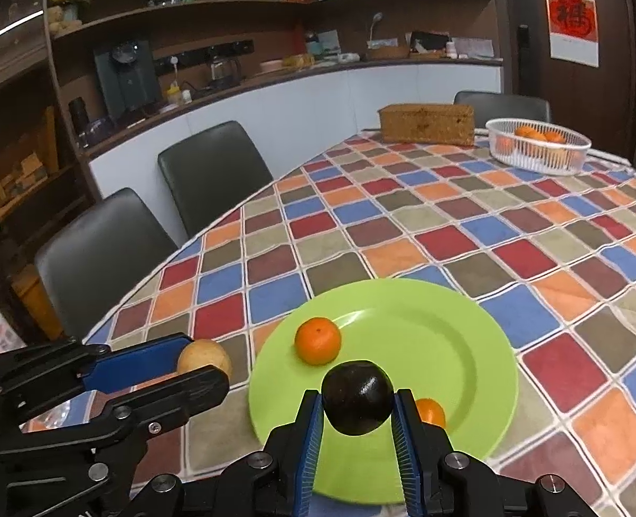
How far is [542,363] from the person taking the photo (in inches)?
8.75

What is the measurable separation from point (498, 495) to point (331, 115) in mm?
1869

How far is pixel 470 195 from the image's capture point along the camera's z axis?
1.654ft

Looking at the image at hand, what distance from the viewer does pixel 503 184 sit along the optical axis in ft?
1.742

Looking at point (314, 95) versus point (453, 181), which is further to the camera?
point (314, 95)

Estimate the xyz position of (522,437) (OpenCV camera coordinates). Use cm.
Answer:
(14.8, 12.7, 17.7)

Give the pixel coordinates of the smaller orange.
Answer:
(429,412)

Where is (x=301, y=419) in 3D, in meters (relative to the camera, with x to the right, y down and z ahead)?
(-0.006, 0.051, 0.095)

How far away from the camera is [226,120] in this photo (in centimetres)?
116.6

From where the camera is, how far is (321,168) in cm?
75.9

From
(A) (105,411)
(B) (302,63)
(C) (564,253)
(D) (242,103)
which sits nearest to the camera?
(A) (105,411)

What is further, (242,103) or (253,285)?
(242,103)

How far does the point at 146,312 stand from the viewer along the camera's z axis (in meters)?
0.425

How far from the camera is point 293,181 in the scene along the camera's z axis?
72.3 centimetres

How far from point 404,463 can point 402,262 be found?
1.041 ft

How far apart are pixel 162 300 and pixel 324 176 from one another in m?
0.429

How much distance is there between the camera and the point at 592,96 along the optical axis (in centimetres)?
134.3

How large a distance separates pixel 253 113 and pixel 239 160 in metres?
0.298

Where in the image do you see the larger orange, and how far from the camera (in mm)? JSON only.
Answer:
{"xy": [318, 340], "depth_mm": 265}
